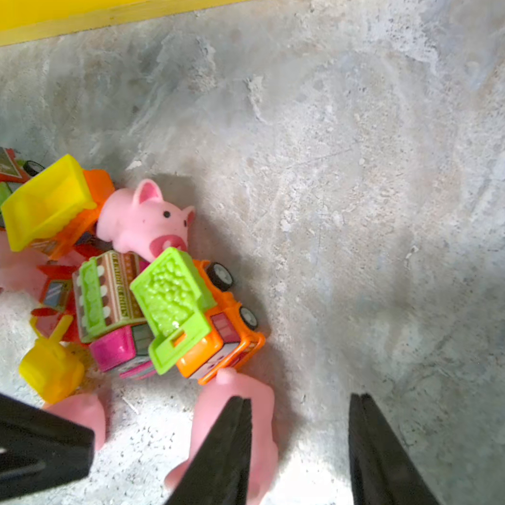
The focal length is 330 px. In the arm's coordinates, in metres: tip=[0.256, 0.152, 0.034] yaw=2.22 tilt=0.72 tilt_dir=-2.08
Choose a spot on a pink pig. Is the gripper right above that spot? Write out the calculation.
Pink pig: pixel (141, 222)
Going straight down, the gripper lands at: (323, 381)
Offset right in the image ≈ -0.070 m
Offset up in the image ≈ 0.058 m
Image right, in the arm's axes = (cos(yaw), sin(yaw)) = (cos(2.22), sin(2.22)) = (-0.605, 0.797)
Image up, in the arm's axes = (-sin(yaw), cos(yaw)) = (-0.797, -0.605)
Move = offset right × image right + offset up × image up = -0.070 × (-0.605, 0.797) + 0.058 × (-0.797, -0.605) = (-0.004, -0.091) m
New position = tip + move = (0.256, 0.152) + (-0.004, -0.091) = (0.252, 0.061) m
Length of the move = √((-0.004)² + (-0.091)²) = 0.091 m
Lined up (within 0.02 m)? 0.091 ≥ 0.02, so no
